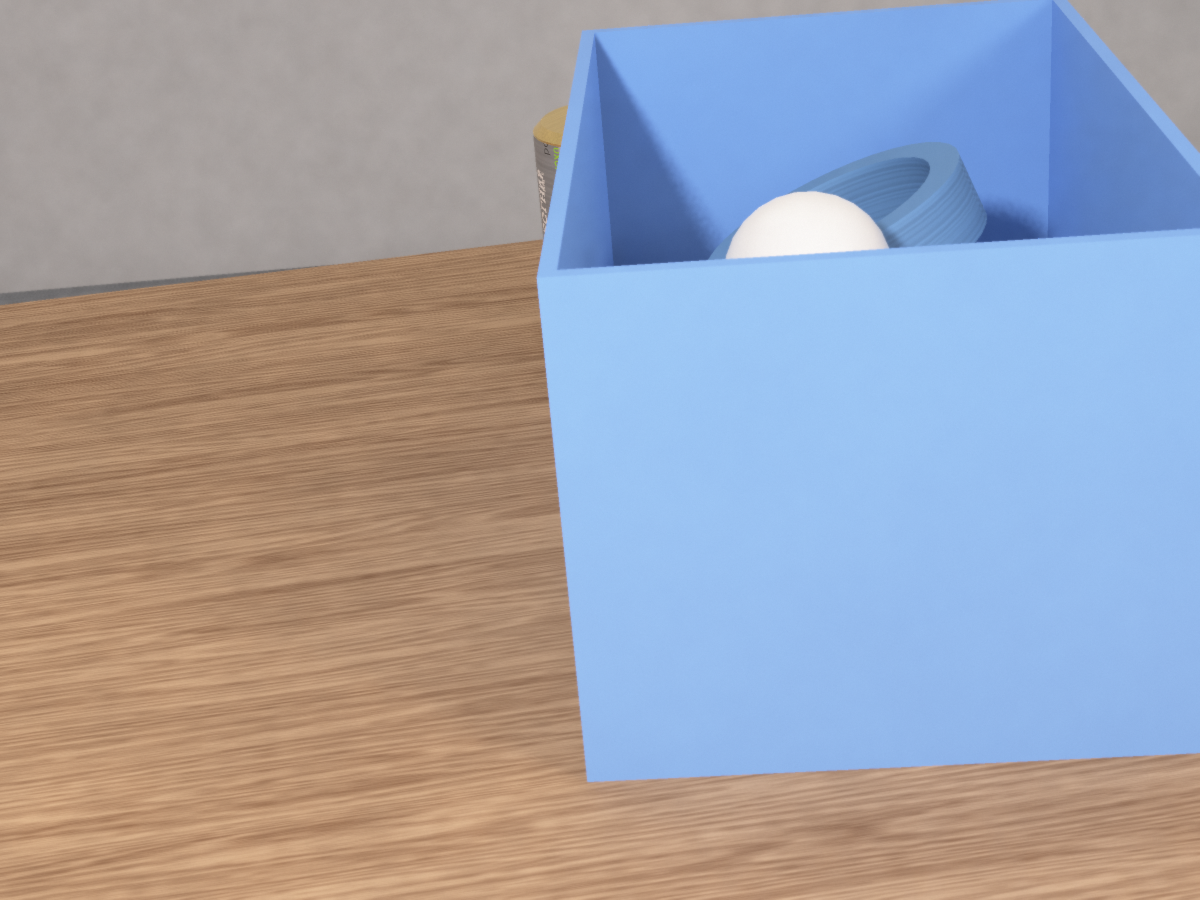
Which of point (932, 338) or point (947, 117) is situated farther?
point (947, 117)

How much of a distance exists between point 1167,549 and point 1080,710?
0.060 metres

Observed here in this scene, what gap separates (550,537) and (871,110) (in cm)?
22.9

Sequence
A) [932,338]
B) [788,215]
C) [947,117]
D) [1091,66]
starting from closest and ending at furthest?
[932,338] → [788,215] → [1091,66] → [947,117]

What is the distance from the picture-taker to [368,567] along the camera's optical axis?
75.0 centimetres

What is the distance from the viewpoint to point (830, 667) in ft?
1.923

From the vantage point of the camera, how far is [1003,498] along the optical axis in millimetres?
560

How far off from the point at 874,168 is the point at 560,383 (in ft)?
0.662

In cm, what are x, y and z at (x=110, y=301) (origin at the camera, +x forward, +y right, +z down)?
(105.5, -27.0, -8.2)

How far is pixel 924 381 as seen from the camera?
545 mm

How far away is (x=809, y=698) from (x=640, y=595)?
6.3 cm

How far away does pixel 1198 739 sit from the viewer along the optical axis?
593 millimetres

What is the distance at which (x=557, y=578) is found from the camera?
0.729 metres

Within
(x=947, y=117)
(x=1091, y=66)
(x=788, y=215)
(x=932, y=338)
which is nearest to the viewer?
(x=932, y=338)

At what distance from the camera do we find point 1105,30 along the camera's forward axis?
302.2cm

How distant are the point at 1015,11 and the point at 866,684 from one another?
1.104 ft

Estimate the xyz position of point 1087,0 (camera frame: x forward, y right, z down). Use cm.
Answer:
(300.1, 76.3, -70.4)

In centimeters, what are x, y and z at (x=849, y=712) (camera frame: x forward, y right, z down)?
(59.3, 7.7, 8.1)

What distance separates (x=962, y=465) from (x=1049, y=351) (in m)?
0.042

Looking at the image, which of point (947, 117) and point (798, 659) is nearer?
point (798, 659)

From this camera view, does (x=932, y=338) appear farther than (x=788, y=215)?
No

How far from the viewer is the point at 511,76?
302.5 centimetres

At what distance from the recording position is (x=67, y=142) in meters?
3.050
